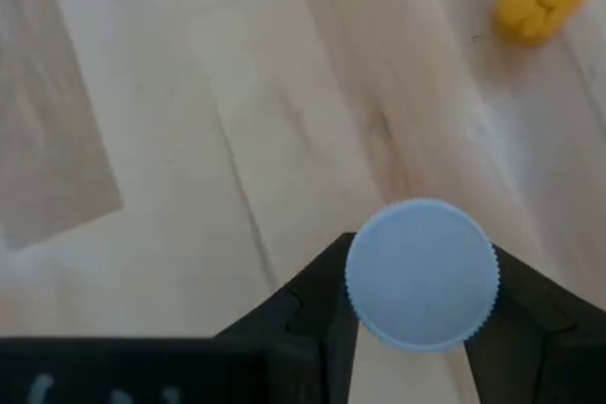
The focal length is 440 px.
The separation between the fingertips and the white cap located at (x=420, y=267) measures 3.2 centimeters.
